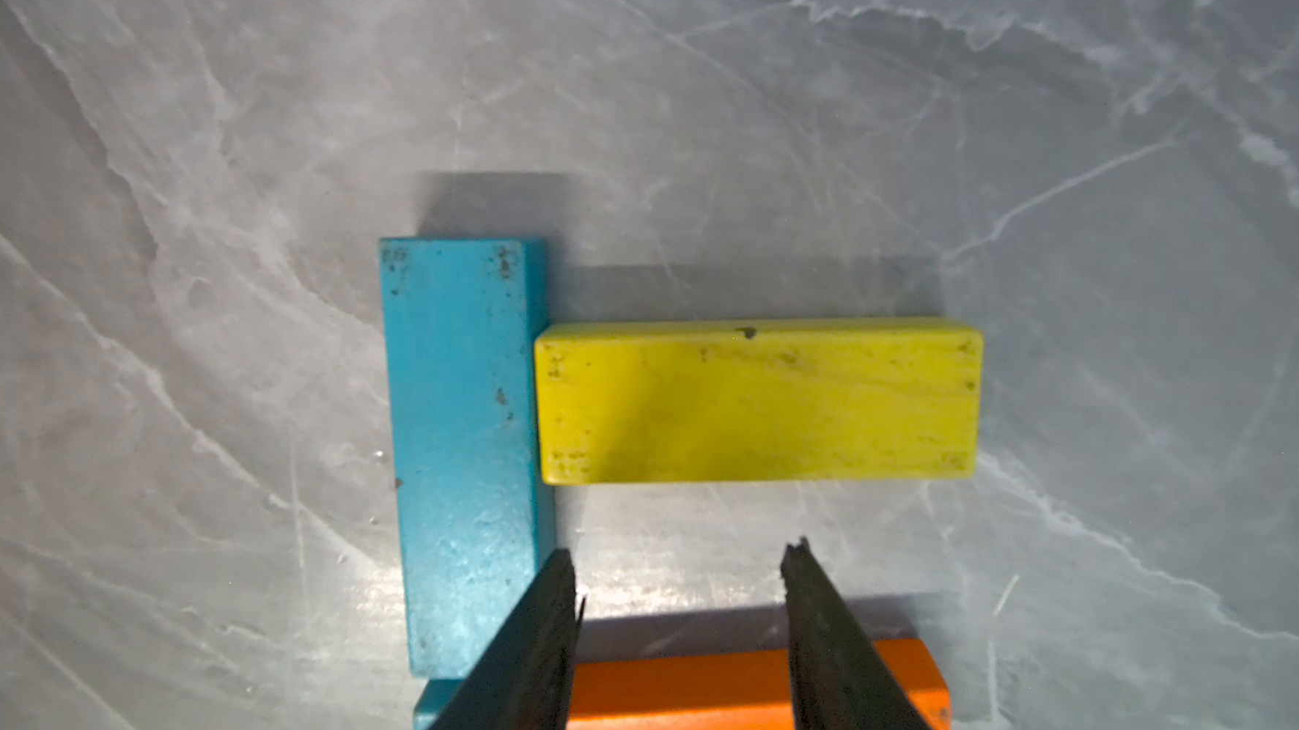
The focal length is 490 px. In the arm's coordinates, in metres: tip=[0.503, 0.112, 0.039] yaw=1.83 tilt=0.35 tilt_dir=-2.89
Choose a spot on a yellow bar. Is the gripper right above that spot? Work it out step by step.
Yellow bar: pixel (758, 404)
Where the gripper would land: (685, 508)
Gap right in the picture ≈ 0.014 m
Gap up in the picture ≈ 0.029 m
Picture right, in the arm's axes = (cos(yaw), sin(yaw)) = (cos(1.83), sin(1.83)) = (-0.256, 0.967)
Picture up, in the arm's axes = (-sin(yaw), cos(yaw)) = (-0.967, -0.256)
Move = gap right × picture right + gap up × picture up = 0.014 × (-0.256, 0.967) + 0.029 × (-0.967, -0.256) = (-0.032, 0.006) m
Goal = tip + move = (0.503, 0.112) + (-0.032, 0.006) = (0.471, 0.118) m
Length of the move = √((-0.032)² + 0.006²) = 0.033 m
Lined up (within 0.02 m)? 0.033 ≥ 0.02, so no
